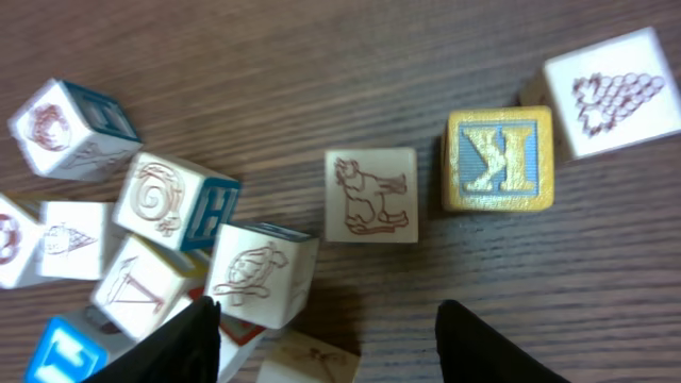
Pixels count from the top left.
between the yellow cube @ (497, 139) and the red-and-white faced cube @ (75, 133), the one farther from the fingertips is the red-and-white faced cube.
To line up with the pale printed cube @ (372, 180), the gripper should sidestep right.
